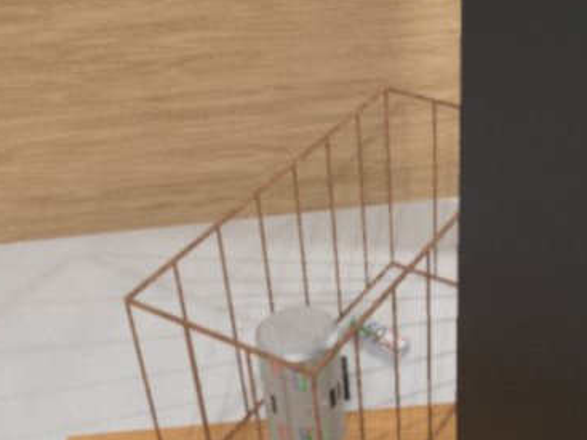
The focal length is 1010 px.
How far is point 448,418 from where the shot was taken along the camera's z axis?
0.86 metres

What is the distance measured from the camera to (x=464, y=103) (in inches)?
22.40

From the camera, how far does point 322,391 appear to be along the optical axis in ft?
2.63

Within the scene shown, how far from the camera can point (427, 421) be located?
34.27 inches

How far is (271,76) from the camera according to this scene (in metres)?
1.10

